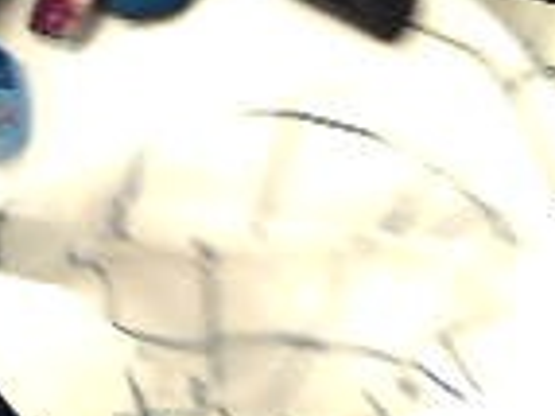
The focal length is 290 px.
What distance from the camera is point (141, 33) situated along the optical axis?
0.170 metres

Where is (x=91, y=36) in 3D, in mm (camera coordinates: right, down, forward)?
(-139, -122, 169)

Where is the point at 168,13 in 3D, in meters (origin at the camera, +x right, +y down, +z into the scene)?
(-0.074, -0.129, 0.164)

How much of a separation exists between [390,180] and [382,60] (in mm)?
84

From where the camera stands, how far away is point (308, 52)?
17.4 cm

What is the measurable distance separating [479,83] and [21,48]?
1.203 ft

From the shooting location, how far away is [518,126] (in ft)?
0.583

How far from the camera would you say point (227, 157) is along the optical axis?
16.3 cm

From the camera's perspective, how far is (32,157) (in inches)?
6.56

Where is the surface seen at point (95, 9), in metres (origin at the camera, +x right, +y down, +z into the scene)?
(-0.136, -0.142, 0.162)

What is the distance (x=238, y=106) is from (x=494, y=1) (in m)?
0.249

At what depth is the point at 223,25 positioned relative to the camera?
0.566 feet

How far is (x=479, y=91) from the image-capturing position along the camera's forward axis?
0.583 feet

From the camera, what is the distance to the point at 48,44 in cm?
16.8

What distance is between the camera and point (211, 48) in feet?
0.563

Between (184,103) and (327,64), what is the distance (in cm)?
9.6

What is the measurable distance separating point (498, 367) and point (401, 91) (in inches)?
8.59
